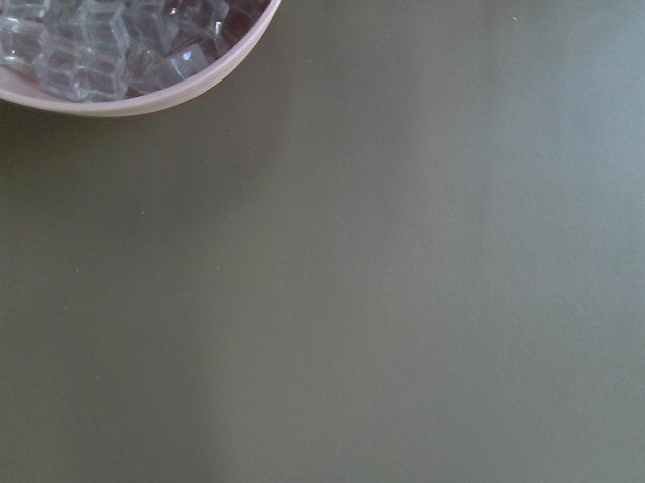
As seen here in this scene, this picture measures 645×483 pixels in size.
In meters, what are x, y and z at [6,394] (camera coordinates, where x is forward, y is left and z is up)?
(0.289, 0.198, -0.097)

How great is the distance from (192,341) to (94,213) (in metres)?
0.103

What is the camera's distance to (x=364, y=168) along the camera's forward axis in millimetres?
314

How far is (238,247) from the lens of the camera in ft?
1.000

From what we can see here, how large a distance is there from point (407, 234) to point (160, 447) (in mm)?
213

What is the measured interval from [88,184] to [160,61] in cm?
9.9

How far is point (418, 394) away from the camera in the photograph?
318 mm

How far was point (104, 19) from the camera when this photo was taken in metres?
0.240

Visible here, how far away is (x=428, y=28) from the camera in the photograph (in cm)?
32.0

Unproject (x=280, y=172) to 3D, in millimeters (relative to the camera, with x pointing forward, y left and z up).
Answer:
(308, 29, 45)

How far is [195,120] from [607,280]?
30.8 cm

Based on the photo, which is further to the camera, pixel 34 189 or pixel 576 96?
pixel 576 96

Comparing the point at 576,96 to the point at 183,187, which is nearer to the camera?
the point at 183,187

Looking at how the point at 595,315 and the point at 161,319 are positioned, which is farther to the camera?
the point at 595,315

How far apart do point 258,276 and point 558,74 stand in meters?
0.254

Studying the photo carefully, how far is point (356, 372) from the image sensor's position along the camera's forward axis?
31.3 cm

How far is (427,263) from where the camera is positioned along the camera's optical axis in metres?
0.319

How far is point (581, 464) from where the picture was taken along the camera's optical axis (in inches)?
13.05

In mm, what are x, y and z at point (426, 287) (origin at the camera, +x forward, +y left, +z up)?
(319, -71, -32)

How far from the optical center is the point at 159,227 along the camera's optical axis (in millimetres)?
299

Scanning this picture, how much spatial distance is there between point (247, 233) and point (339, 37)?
0.145m
